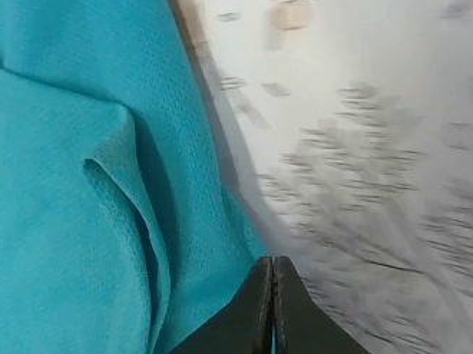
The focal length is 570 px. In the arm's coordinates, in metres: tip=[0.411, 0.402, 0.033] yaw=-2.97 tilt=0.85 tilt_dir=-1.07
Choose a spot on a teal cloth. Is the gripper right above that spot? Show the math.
Teal cloth: at (25, 204)
Going straight down, the gripper lands at: (289, 260)
Offset right in the picture ≈ -0.083 m
Offset up in the picture ≈ 0.015 m
Picture right, in the arm's axes = (cos(yaw), sin(yaw)) = (cos(-2.97), sin(-2.97)) = (-0.985, -0.171)
Picture up, in the arm's axes = (-sin(yaw), cos(yaw)) = (0.171, -0.985)
Move = offset right · picture right + offset up · picture up = -0.083 · (-0.985, -0.171) + 0.015 · (0.171, -0.985) = (0.084, -0.001) m
Goal = tip + move = (0.411, 0.402) + (0.084, -0.001) = (0.495, 0.401) m
Distance to move = √(0.084² + (-0.001)²) = 0.084 m
Lined up (within 0.02 m)? 0.084 ≥ 0.02, so no
